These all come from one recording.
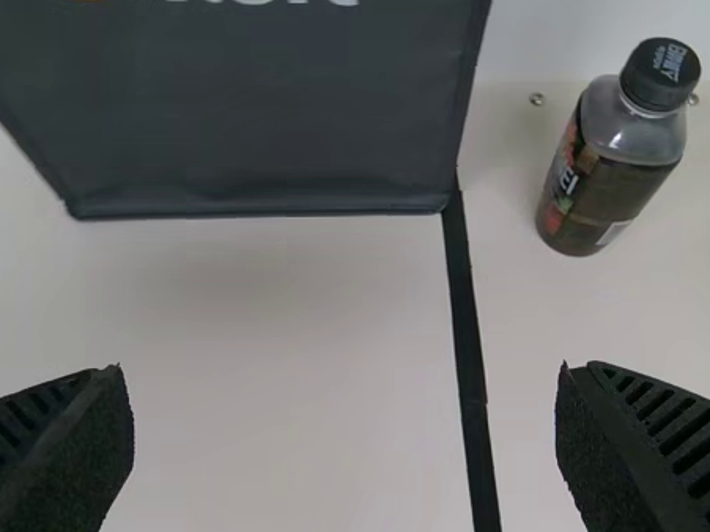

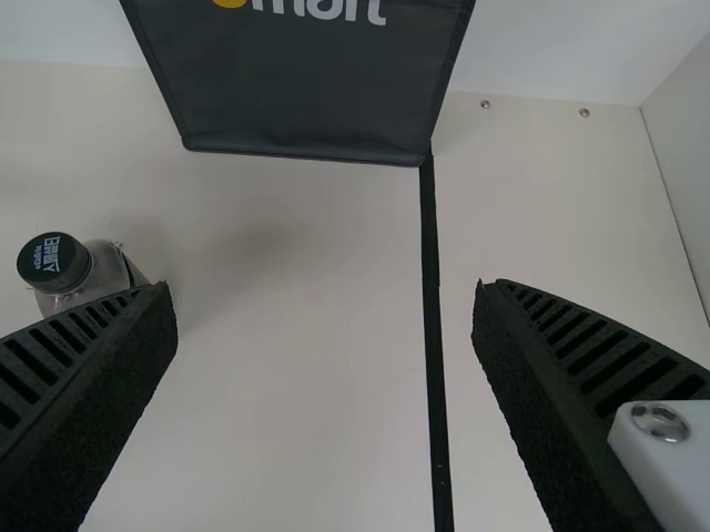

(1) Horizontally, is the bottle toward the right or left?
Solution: left
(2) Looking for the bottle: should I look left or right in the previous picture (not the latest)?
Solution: right
